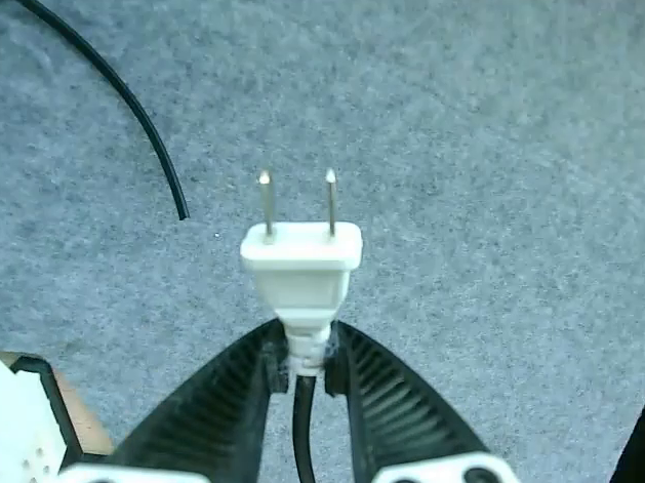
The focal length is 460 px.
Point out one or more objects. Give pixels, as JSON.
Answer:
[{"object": "plug", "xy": [303, 264]}]

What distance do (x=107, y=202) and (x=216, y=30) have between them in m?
0.10

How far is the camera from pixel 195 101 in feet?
0.74

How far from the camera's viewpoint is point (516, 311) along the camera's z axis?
31.8cm

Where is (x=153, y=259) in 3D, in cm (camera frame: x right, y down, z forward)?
(-8.7, 0.9, 24.0)

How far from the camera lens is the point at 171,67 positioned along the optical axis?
22.0cm

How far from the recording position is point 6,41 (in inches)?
7.86

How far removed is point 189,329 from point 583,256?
0.881 ft

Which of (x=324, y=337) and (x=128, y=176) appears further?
(x=128, y=176)

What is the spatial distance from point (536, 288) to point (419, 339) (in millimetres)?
92

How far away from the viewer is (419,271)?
0.943 feet

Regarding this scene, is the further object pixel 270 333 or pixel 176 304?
pixel 176 304

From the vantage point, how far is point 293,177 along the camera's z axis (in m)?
0.25

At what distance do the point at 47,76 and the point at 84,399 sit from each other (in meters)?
0.16

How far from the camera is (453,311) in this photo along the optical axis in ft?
0.99

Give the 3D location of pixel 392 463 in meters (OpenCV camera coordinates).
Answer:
(0.012, 0.038, 0.079)

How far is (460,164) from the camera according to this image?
0.28 metres
